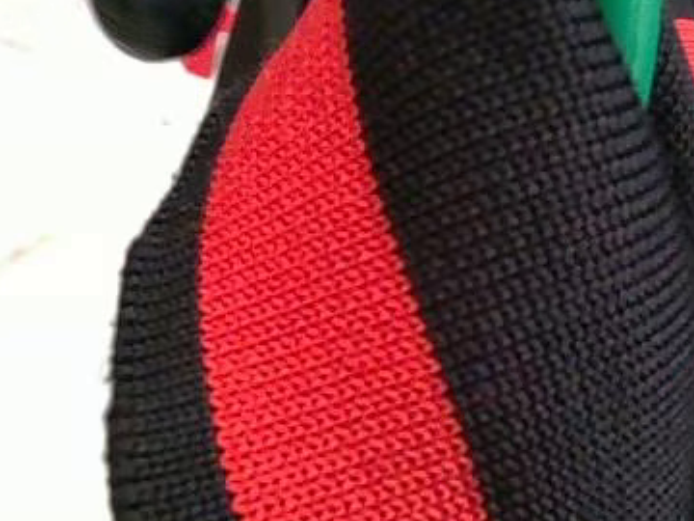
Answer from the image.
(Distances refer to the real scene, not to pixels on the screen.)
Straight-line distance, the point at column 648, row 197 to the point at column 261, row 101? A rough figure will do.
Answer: 3 cm.
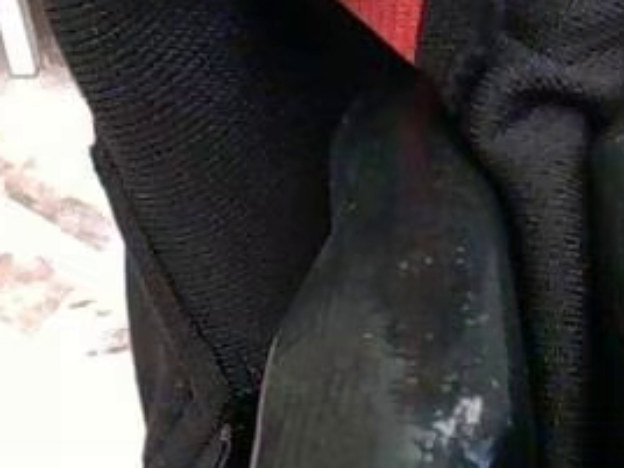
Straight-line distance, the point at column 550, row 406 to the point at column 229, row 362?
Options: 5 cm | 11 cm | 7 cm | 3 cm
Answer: 5 cm
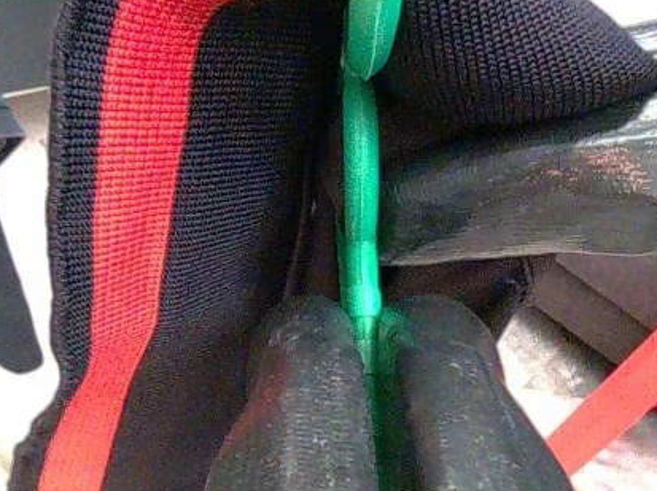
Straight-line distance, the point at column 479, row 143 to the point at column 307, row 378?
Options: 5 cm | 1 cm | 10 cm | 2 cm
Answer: 5 cm
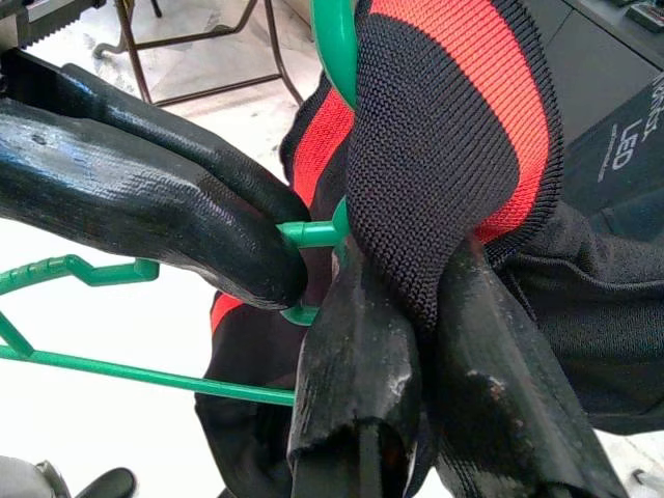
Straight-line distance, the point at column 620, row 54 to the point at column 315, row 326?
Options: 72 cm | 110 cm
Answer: 110 cm
